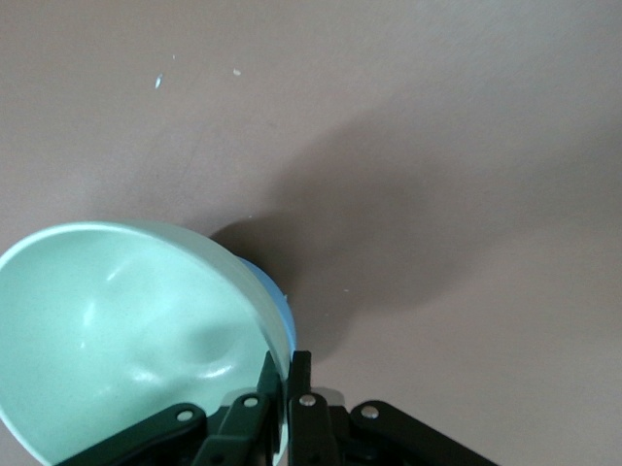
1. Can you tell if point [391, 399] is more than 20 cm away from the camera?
yes
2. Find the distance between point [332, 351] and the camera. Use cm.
29.8 cm
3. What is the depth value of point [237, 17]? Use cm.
23.5 cm
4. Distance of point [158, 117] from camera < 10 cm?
no
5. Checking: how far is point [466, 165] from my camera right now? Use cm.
23.7 cm
